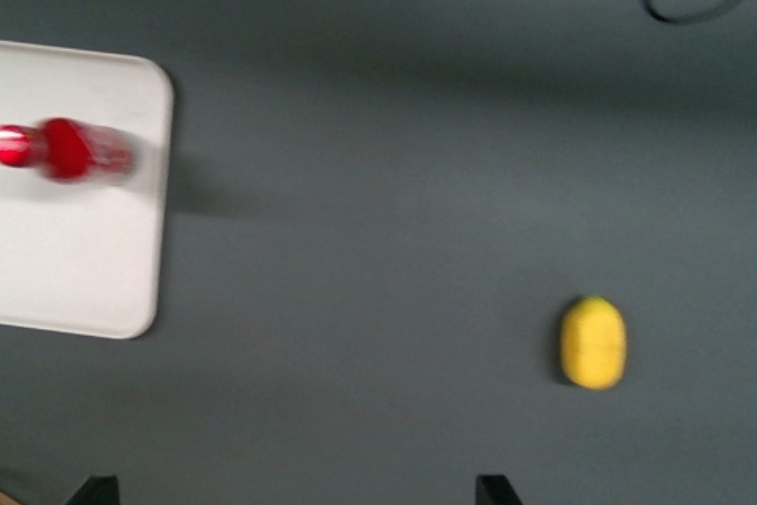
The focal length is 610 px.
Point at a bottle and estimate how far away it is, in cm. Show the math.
Position in the image: (68, 149)
Endpoints: (57, 118), (57, 179)
Size in pixels = 179 - 118 = 61 px
True size ~ 4.5 cm
Distance from the camera = focal length * true size / size in pixels = 610 * 4.5 / 61 = 45.0 cm
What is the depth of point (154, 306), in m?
0.595
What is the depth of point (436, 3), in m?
0.551
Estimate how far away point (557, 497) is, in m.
0.621
